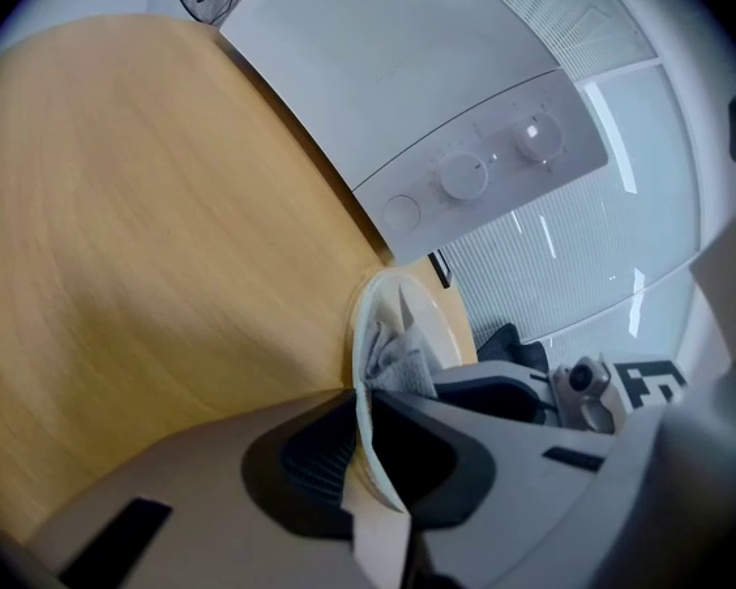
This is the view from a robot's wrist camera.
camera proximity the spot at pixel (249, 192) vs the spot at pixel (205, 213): The spot at pixel (205, 213)
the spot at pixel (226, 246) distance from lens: 9 cm
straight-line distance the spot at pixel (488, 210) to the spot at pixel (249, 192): 19 cm
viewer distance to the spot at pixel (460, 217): 17 cm
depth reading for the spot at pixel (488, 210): 16 cm
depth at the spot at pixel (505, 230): 74 cm
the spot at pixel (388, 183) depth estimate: 17 cm
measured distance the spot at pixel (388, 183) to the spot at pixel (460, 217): 7 cm
